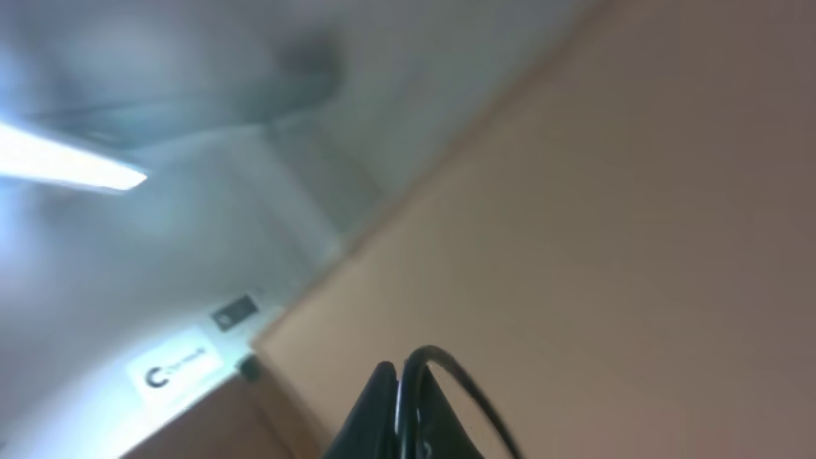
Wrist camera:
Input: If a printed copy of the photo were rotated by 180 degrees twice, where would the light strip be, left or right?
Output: left
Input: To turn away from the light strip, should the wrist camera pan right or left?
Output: right
